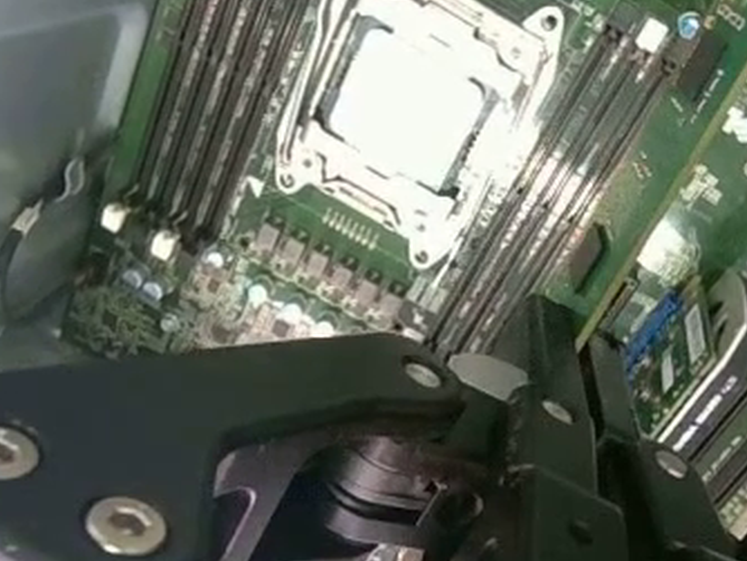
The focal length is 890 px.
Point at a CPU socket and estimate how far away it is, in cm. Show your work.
Position in the image: (417, 97)
Opposite edges: (314, 35), (517, 158)
Size in pixels = sqrt((517 - 314)**2 + (158 - 35)**2) = 237 px
True size ~ 7.8 cm
Depth = focal length * true size / size in pixels = 890 * 7.8 / 237 = 29.3 cm
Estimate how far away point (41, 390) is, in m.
0.079
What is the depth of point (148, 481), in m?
0.076
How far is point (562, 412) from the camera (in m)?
0.130
